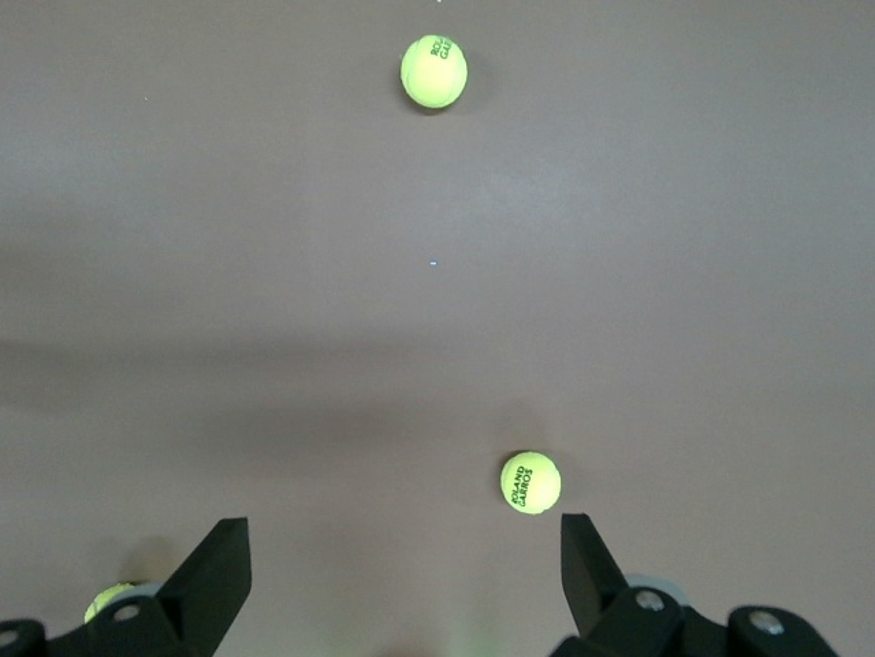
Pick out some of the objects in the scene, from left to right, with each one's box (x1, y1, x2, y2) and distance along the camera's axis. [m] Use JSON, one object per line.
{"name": "yellow tennis ball", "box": [401, 36, 468, 108], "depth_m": 0.523}
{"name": "yellow tennis ball", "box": [500, 452, 561, 515], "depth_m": 0.583}

